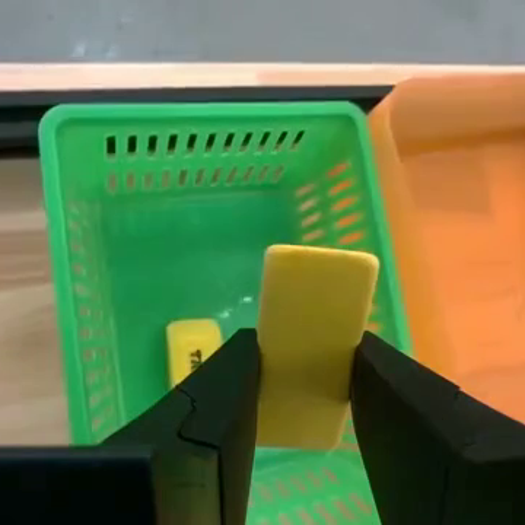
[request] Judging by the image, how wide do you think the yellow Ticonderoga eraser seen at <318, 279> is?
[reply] approx. 1.9 centimetres
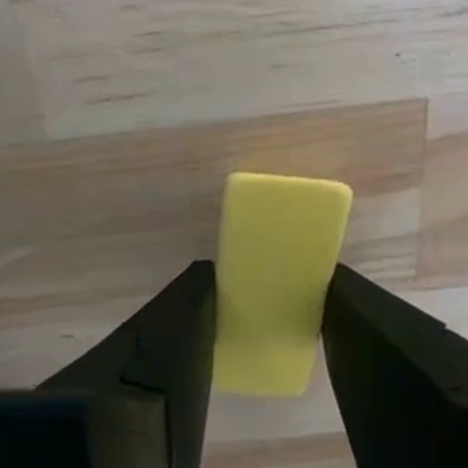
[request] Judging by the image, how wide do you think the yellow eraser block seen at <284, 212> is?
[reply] approx. 2.0 centimetres
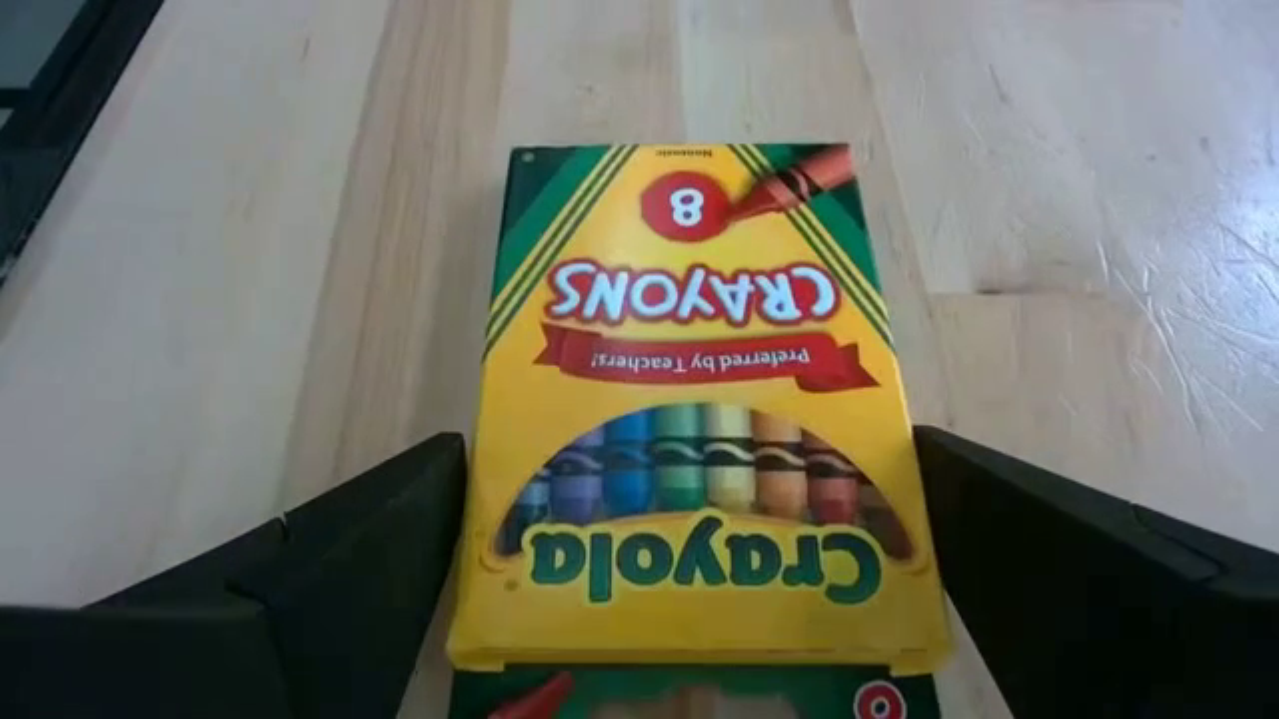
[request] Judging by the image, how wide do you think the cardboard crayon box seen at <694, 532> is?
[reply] approx. 6.6 centimetres
